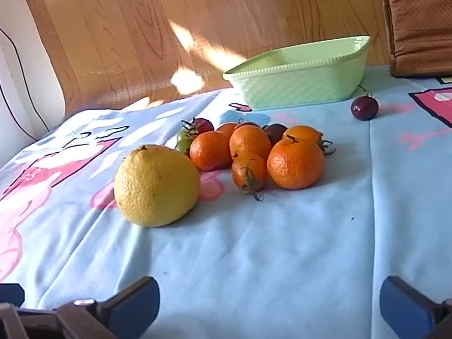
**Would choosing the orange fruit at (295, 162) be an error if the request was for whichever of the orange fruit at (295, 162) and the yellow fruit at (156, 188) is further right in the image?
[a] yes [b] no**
b

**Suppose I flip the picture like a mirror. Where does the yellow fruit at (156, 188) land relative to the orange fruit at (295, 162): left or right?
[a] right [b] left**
a

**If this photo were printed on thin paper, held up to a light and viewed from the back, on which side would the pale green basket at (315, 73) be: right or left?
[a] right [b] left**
b

